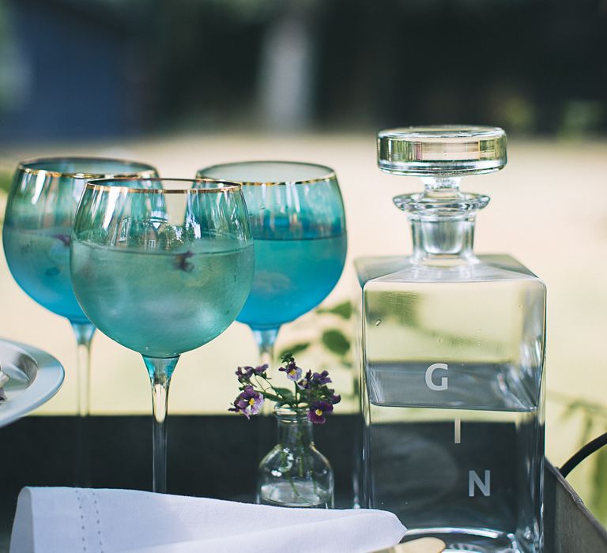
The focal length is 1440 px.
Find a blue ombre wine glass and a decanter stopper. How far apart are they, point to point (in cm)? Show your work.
Blue ombre wine glass: pixel (161, 271), depth ≈ 75.5 cm
Decanter stopper: pixel (442, 150), depth ≈ 81.8 cm
Difference across the image ≈ 16.8 cm
Depth difference = 81.8 − 75.5 = 6.3 cm
Straight-line distance = √(difference across the image² + depth difference²) = √(16.8² + 6.3²) = 17.9 cm
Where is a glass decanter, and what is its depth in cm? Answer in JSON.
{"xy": [450, 360], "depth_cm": 83.1}
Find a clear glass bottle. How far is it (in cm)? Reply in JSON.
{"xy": [295, 466], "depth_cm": 83.2}
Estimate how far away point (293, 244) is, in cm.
86.5
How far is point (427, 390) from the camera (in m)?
0.835
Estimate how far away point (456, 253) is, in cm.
86.1
